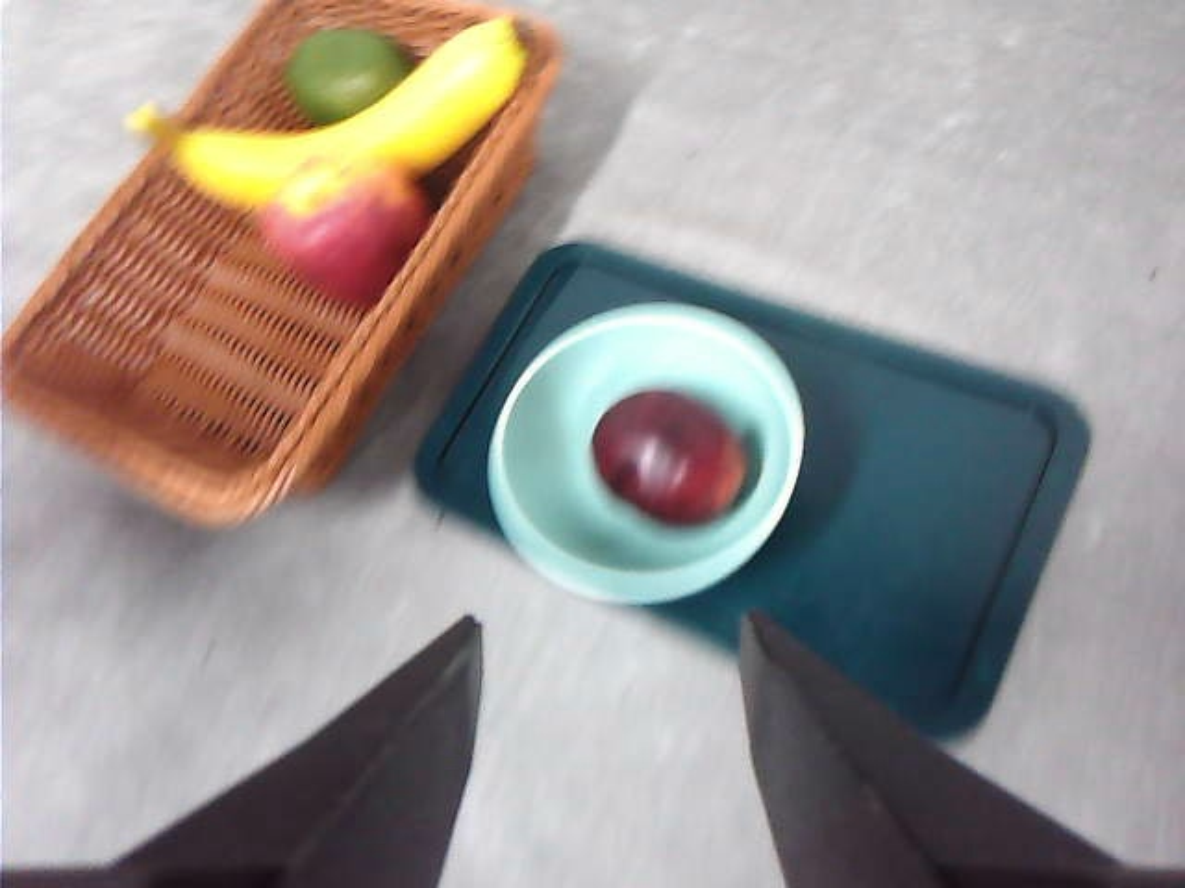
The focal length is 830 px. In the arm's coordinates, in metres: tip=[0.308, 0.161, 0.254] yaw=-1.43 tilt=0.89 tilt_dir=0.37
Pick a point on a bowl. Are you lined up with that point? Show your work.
Bowl: at (561, 517)
Where the gripper would land if lowered straight down: (758, 791)
Gap right in the image ≈ -0.069 m
Gap up in the image ≈ 0.102 m
Image right, in the arm's axes = (cos(yaw), sin(yaw)) = (cos(-1.43), sin(-1.43)) = (0.140, -0.990)
Image up, in the arm's axes = (-sin(yaw), cos(yaw)) = (0.990, 0.140)
Move = gap right · image right + gap up · image up = -0.069 · (0.140, -0.990) + 0.102 · (0.990, 0.140) = (0.091, 0.083) m
Goal = tip + move = (0.308, 0.161) + (0.091, 0.083) = (0.399, 0.244) m
Distance to move = √(0.091² + 0.083²) = 0.123 m
Lined up (within 0.02 m)? 0.123 ≥ 0.02, so no
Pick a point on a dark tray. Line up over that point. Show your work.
Dark tray: at (902, 559)
Where the gripper would land if lowered straight down: (758, 791)
Gap right in the image ≈ 0.064 m
Gap up in the image ≈ 0.086 m
Image right, in the arm's axes = (cos(yaw), sin(yaw)) = (cos(-1.43), sin(-1.43)) = (0.140, -0.990)
Image up, in the arm's axes = (-sin(yaw), cos(yaw)) = (0.990, 0.140)
Move = gap right · image right + gap up · image up = 0.064 · (0.140, -0.990) + 0.086 · (0.990, 0.140) = (0.094, -0.051) m
Goal = tip + move = (0.308, 0.161) + (0.094, -0.051) = (0.402, 0.110) m
Distance to move = √(0.094² + (-0.051)²) = 0.107 m
Lined up to begin with (within 0.02 m)? 0.107 ≥ 0.02, so no
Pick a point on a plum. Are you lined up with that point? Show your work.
Plum: at (669, 454)
Where the gripper would land if lowered straight down: (758, 791)
Gap right in the image ≈ -0.019 m
Gap up in the image ≈ 0.111 m
Image right, in the arm's axes = (cos(yaw), sin(yaw)) = (cos(-1.43), sin(-1.43)) = (0.140, -0.990)
Image up, in the arm's axes = (-sin(yaw), cos(yaw)) = (0.990, 0.140)
Move = gap right · image right + gap up · image up = -0.019 · (0.140, -0.990) + 0.111 · (0.990, 0.140) = (0.107, 0.034) m
Goal = tip + move = (0.308, 0.161) + (0.107, 0.034) = (0.415, 0.195) m
Distance to move = √(0.107² + 0.034²) = 0.112 m
Lined up (within 0.02 m)? 0.112 ≥ 0.02, so no
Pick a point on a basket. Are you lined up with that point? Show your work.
Basket: at (224, 387)
Where the gripper would land if lowered straight down: (758, 791)
Gap right in the image ≈ -0.260 m
Gap up in the image ≈ 0.196 m
Image right, in the arm's axes = (cos(yaw), sin(yaw)) = (cos(-1.43), sin(-1.43)) = (0.140, -0.990)
Image up, in the arm's axes = (-sin(yaw), cos(yaw)) = (0.990, 0.140)
Move = gap right · image right + gap up · image up = -0.260 · (0.140, -0.990) + 0.196 · (0.990, 0.140) = (0.158, 0.285) m
Goal = tip + move = (0.308, 0.161) + (0.158, 0.285) = (0.466, 0.446) m
Distance to move = √(0.158² + 0.285²) = 0.326 m
Lined up (within 0.02 m)? 0.326 ≥ 0.02, so no
